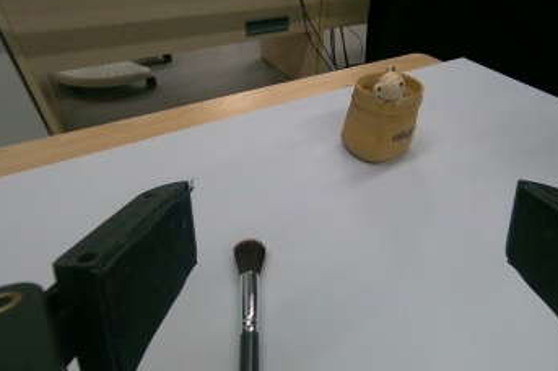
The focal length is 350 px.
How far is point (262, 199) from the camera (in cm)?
34.1
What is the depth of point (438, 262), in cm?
29.4
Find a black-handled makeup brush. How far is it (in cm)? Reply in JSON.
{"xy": [249, 251], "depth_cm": 27.6}
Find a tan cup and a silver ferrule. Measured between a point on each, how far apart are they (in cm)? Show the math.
Tan cup: at (379, 124), depth ≈ 36.7 cm
Silver ferrule: at (249, 277), depth ≈ 26.0 cm
Offset in the image plane ≈ 17.2 cm
Depth offset = 36.7 − 26.0 = 10.7 cm
Distance = √(offset in the image plane² + depth offset²) = √(17.2² + 10.7²) = 20.3 cm
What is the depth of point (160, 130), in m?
0.457
